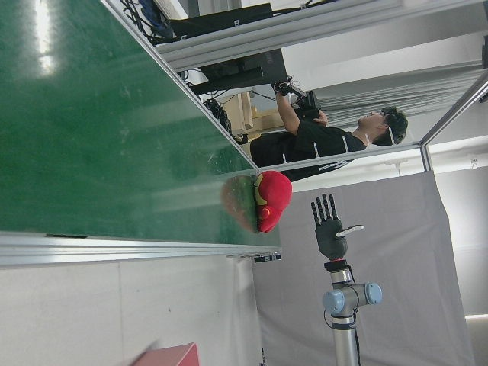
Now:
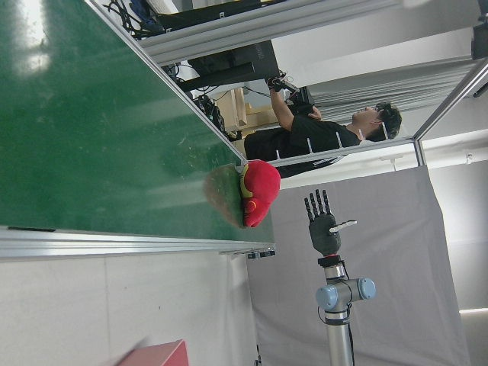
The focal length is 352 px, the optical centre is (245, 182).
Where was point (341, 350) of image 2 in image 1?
[347, 354]
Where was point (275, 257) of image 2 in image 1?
[281, 261]
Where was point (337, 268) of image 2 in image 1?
[343, 272]
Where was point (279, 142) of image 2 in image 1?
[285, 147]
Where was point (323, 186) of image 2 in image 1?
[330, 190]
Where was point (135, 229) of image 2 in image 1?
[156, 234]
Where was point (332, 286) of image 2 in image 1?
[338, 290]
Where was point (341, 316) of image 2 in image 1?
[347, 320]
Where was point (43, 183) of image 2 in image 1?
[76, 191]
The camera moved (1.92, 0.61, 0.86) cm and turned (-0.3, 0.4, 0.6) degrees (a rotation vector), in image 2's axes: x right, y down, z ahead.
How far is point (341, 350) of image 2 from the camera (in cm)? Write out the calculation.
Same point in image 1: (347, 354)
Lens distortion: small
With the camera's turn undone = (347, 354) rotated by (0.3, -0.4, -0.6) degrees = (346, 350)
Parallax in x = 346 - 341 = 5 px, too small to triangulate
Depth by eye ≈ 116.9 cm
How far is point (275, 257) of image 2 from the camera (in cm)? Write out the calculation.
Same point in image 1: (281, 261)
Lens distortion: small
With the camera's turn undone = (281, 261) rotated by (0.3, -0.4, -0.6) degrees = (279, 259)
Parallax in x = 279 - 275 = 4 px, too small to triangulate
Depth by eye ≈ 173.1 cm
